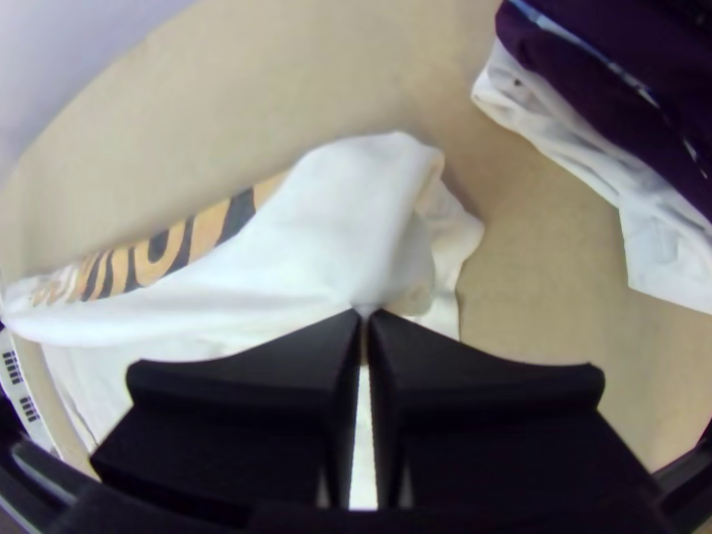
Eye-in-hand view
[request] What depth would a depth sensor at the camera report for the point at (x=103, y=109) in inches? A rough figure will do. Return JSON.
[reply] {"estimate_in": 10}
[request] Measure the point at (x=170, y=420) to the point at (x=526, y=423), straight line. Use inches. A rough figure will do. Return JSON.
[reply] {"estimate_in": 2}
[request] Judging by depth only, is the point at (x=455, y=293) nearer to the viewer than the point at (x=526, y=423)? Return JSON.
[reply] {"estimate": false}
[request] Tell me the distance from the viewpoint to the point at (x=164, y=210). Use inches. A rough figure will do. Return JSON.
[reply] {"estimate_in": 10}
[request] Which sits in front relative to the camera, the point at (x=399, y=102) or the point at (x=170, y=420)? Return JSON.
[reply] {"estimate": "point at (x=170, y=420)"}
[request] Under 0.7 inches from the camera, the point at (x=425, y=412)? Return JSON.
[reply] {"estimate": false}
